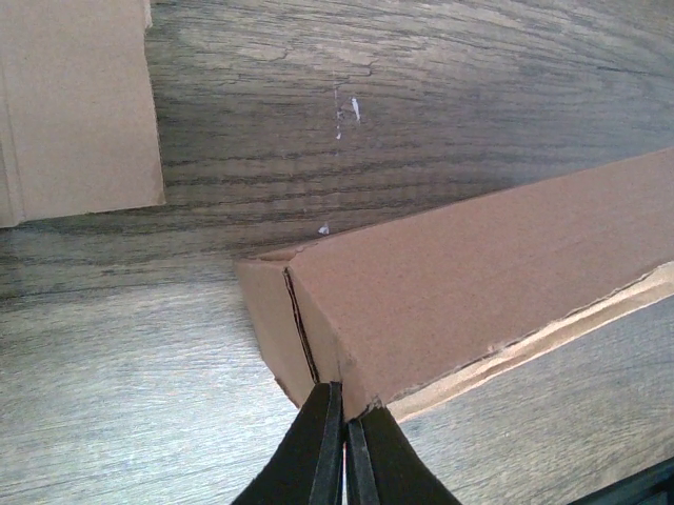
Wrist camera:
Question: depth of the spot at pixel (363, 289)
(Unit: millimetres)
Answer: Looking through the camera, the spot at pixel (363, 289) is about 105 millimetres away.

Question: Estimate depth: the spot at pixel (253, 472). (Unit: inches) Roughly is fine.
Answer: From where the picture was taken, the spot at pixel (253, 472) is about 8 inches away.

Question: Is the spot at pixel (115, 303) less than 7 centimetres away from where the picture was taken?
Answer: No

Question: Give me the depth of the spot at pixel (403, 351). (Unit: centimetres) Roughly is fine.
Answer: In this image, the depth of the spot at pixel (403, 351) is roughly 9 centimetres.

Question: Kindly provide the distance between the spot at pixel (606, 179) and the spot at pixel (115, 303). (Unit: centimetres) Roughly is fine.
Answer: The spot at pixel (606, 179) and the spot at pixel (115, 303) sit about 20 centimetres from each other.

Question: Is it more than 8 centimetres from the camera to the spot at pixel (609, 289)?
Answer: Yes

